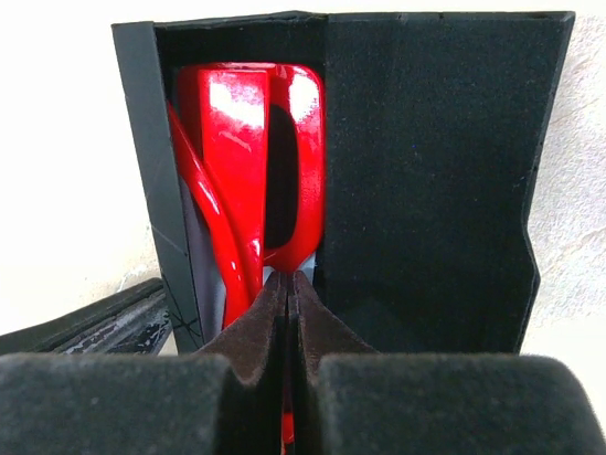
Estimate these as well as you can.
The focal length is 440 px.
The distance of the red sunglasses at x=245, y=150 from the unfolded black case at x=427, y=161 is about forty-eight millimetres.
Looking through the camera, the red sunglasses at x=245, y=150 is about one hundred sixteen millimetres away.
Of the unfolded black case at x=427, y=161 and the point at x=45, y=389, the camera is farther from the unfolded black case at x=427, y=161.
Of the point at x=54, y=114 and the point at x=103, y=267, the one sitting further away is the point at x=103, y=267.
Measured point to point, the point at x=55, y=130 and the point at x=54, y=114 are six millimetres apart.
